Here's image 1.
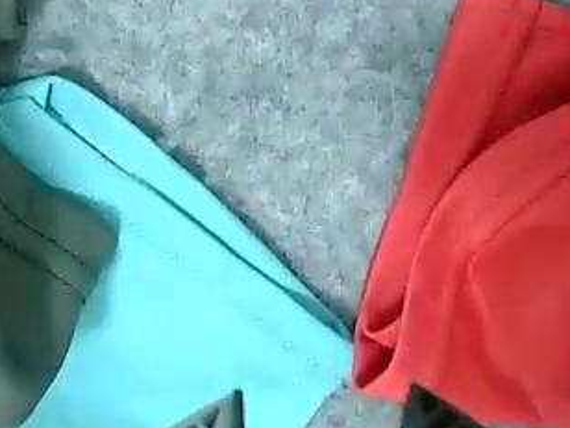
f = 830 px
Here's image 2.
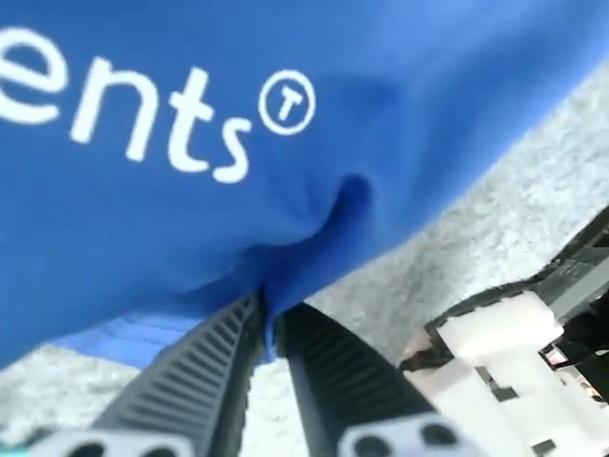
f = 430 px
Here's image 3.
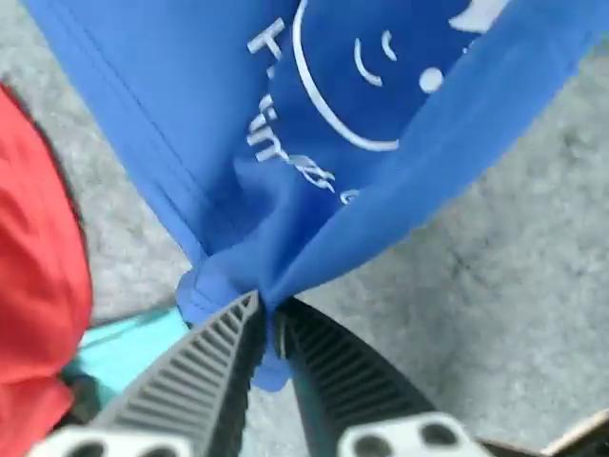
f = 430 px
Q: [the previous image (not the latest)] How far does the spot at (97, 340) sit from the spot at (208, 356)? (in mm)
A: About 40 mm
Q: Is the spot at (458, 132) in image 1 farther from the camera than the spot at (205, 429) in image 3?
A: Yes
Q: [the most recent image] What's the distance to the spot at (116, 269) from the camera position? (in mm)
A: About 234 mm
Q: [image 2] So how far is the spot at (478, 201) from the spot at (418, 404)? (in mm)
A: About 86 mm
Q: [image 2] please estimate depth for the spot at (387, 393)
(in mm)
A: About 87 mm
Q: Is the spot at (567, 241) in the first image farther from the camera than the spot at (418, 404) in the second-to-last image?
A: Yes
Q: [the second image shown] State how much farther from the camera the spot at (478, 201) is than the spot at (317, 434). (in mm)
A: About 62 mm
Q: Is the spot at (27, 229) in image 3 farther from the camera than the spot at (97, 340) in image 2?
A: Yes
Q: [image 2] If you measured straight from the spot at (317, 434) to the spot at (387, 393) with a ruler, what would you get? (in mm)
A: About 16 mm
